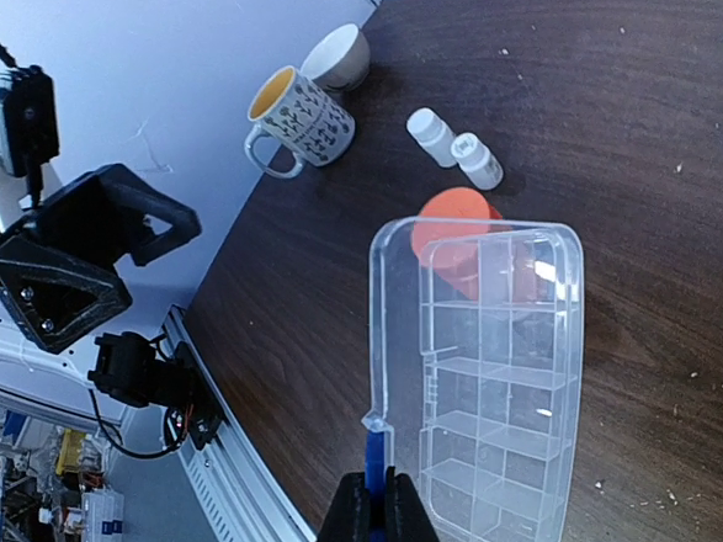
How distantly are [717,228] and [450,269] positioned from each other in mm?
213

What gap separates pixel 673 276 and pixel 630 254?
0.036 m

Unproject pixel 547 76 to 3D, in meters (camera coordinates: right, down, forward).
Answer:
(0.184, -0.193, 0.357)

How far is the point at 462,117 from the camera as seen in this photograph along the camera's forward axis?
1.362 feet

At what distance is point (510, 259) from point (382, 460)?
0.289 feet

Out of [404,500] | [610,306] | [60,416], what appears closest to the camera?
[404,500]

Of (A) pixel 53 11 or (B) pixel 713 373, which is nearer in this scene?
(B) pixel 713 373

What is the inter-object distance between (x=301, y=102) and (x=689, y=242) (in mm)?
422

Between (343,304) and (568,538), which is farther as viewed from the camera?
(343,304)

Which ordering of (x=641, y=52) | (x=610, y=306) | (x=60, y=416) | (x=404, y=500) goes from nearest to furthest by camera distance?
(x=404, y=500), (x=610, y=306), (x=641, y=52), (x=60, y=416)

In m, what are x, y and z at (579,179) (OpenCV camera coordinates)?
(0.174, -0.073, 0.299)

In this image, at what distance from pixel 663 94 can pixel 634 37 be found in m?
0.085

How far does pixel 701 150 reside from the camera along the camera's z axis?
231 millimetres

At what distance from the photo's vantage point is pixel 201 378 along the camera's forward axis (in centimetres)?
54.1

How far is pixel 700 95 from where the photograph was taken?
9.49 inches

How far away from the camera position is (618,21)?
1.041 feet

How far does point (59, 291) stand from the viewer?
7.00 inches

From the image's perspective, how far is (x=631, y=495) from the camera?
191mm

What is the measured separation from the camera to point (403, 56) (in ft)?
1.782

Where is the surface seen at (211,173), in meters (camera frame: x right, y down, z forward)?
(-0.261, -0.169, 0.682)

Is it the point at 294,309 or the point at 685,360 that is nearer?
the point at 685,360

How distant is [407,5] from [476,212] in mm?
571

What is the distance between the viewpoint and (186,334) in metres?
0.637
